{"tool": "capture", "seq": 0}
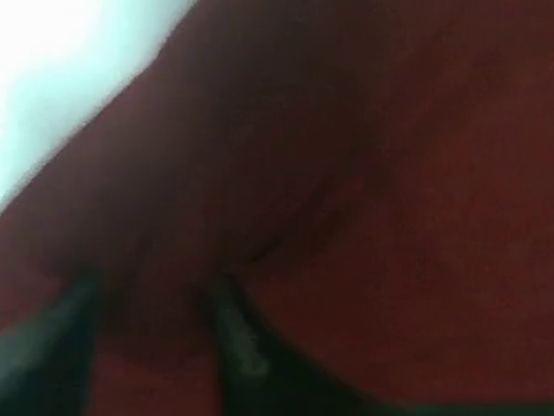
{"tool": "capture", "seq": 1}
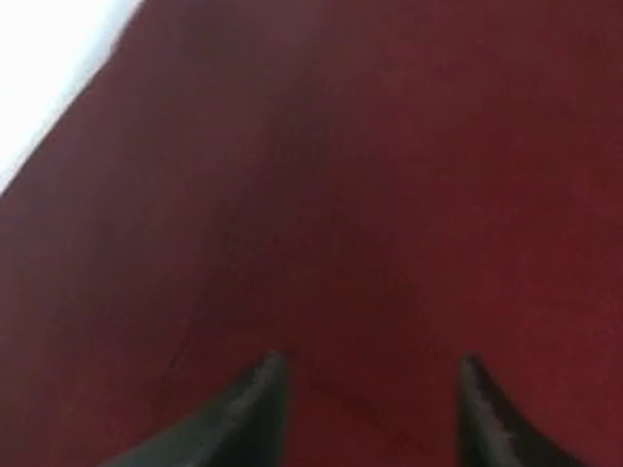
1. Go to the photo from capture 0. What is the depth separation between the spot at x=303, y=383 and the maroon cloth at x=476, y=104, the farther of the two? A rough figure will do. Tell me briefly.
I'd say 4 cm.
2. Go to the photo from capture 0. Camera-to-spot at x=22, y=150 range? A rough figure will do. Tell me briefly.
The spot at x=22, y=150 sits about 13 cm away.
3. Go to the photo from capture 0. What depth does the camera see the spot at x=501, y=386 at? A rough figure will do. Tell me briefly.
It's roughly 17 cm from the lens.
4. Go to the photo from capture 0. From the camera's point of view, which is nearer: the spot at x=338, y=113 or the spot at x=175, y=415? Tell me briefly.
The nearer one is the spot at x=338, y=113.
